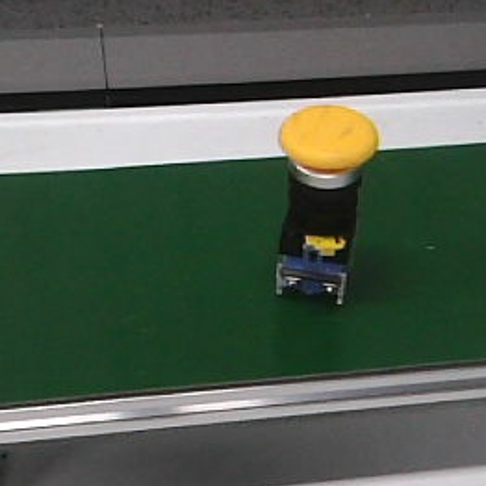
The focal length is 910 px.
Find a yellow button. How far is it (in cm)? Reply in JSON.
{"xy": [323, 136], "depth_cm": 32.7}
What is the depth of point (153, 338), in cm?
36.6
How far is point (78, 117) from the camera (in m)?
0.592
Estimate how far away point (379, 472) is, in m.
0.410
